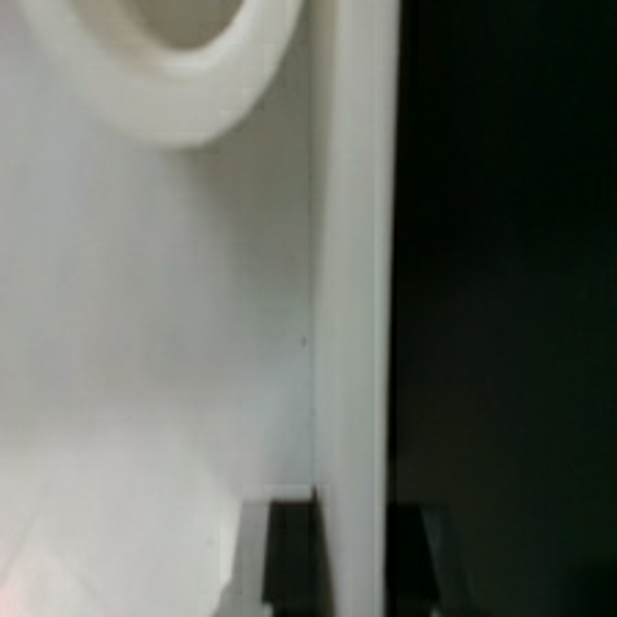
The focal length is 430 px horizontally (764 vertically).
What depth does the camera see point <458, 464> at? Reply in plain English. In this image, the depth of point <458, 464> is roughly 11.6 centimeters.
